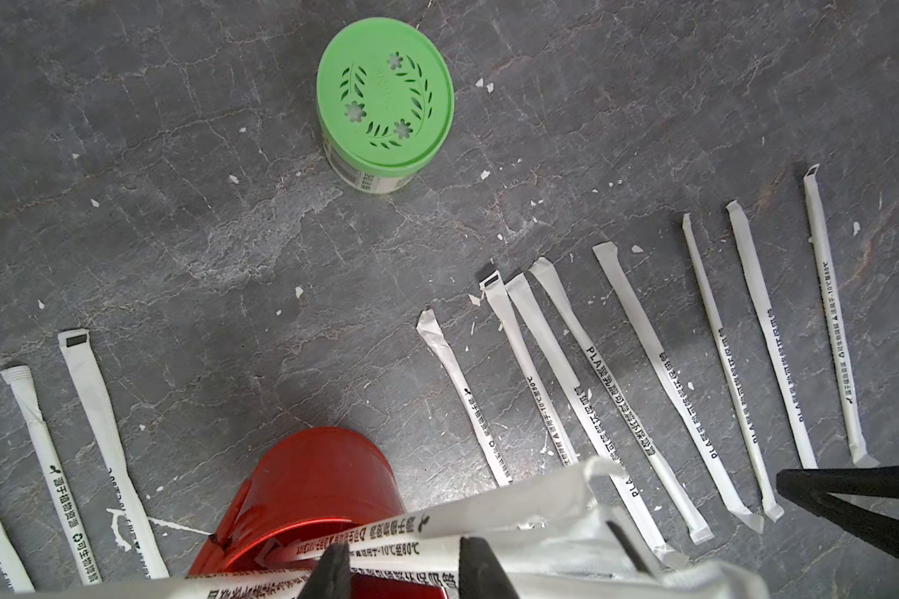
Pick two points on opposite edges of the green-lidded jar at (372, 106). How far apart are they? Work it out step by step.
Physical span ≈ 6.8 cm
Edge pixels: (318, 117), (453, 91)
Span in pixels = √((453 - 318)² + (117 - 91)²) = 137 px
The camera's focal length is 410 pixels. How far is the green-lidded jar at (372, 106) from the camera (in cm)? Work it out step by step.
Distance = focal length · physical span / span in pixels = 410 · 6.8 / 137 = 20.4 cm
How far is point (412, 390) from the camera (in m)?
0.259
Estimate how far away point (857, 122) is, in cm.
32.5
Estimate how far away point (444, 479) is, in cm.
26.6
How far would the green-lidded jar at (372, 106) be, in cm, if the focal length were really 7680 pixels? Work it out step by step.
Distance = focal length · physical span / span in pixels = 7680 · 6.8 / 137 = 381.2 cm
